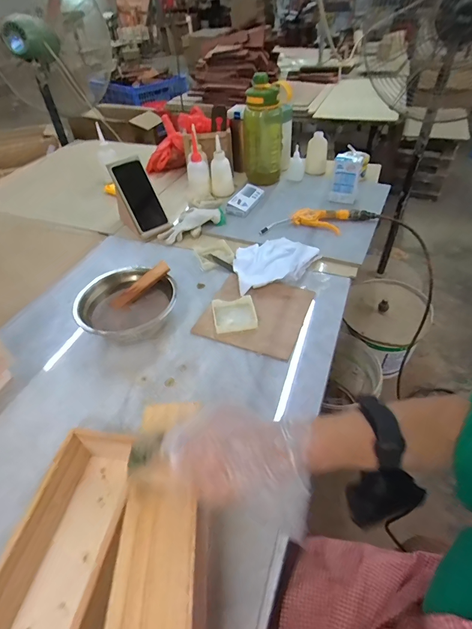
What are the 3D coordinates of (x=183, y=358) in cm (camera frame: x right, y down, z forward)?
(-8.7, 7.3, 57.1)

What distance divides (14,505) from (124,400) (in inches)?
7.14

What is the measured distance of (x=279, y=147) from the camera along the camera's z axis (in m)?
1.003

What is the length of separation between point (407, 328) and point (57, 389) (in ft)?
3.798

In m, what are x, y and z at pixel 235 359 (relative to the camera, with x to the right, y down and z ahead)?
(-0.001, 0.074, 0.565)

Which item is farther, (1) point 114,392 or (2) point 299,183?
(2) point 299,183

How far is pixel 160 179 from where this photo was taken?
45.58 inches

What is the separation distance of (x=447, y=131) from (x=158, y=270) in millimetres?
2500

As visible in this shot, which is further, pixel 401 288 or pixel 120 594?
pixel 401 288

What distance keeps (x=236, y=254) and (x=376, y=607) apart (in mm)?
612

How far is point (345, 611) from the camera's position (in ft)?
1.234

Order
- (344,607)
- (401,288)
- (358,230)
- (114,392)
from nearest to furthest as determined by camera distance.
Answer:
(344,607), (114,392), (358,230), (401,288)

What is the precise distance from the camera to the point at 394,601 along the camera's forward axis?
0.367 metres

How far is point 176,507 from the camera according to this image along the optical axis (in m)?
0.301

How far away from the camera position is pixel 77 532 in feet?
1.281

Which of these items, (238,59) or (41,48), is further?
(238,59)

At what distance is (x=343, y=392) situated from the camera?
1.395m

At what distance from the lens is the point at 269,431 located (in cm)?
30.9

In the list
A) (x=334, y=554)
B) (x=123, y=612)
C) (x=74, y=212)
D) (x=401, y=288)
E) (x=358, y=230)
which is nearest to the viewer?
(x=123, y=612)

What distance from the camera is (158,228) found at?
33.74 inches

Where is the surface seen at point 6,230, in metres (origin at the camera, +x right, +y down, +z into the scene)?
(-0.611, -0.225, 0.918)

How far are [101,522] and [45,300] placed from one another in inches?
19.75

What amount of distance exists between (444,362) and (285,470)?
152.5 centimetres
